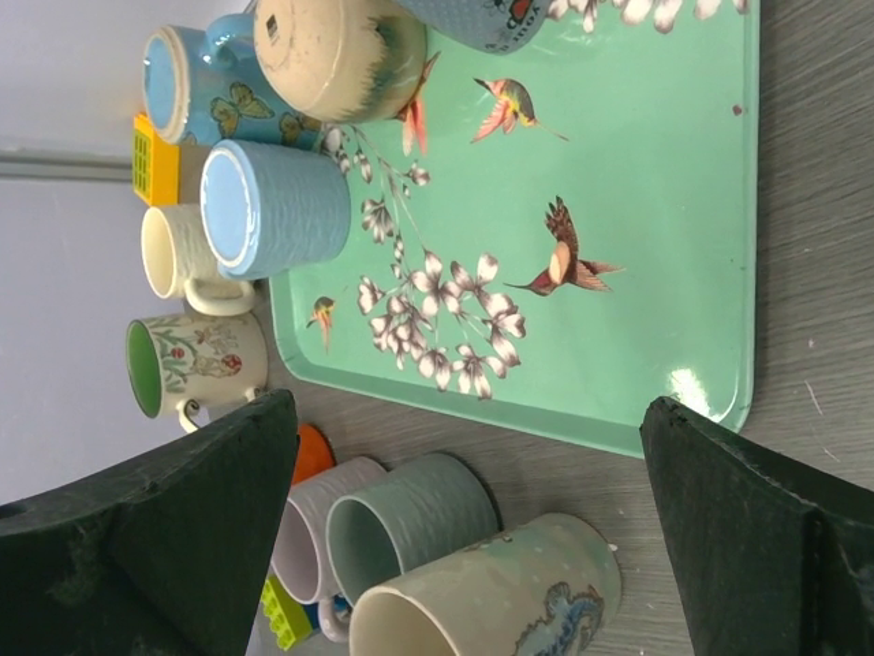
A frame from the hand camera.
In reality, the blue mug at (276, 194) is 12.0 centimeters wide.
The grey-green mug at (421, 513) is at a depth of 38.5 centimeters.
The cream mug at (179, 263) lies at roughly 55.6 centimeters from the camera.
